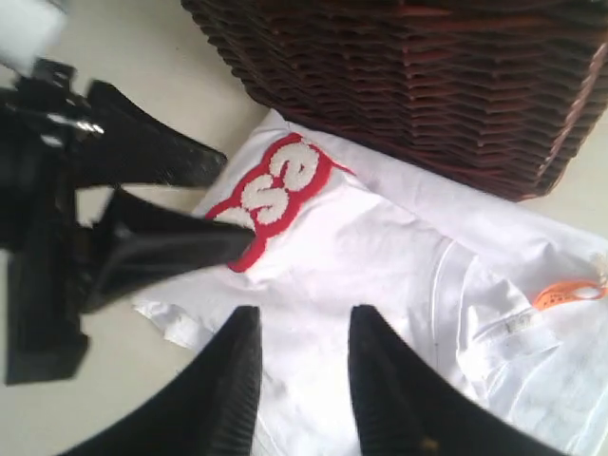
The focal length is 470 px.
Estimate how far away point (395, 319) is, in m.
0.352
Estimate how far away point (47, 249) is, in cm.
16.8
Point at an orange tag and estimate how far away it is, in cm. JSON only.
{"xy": [579, 290], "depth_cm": 33.1}
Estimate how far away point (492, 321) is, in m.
0.335
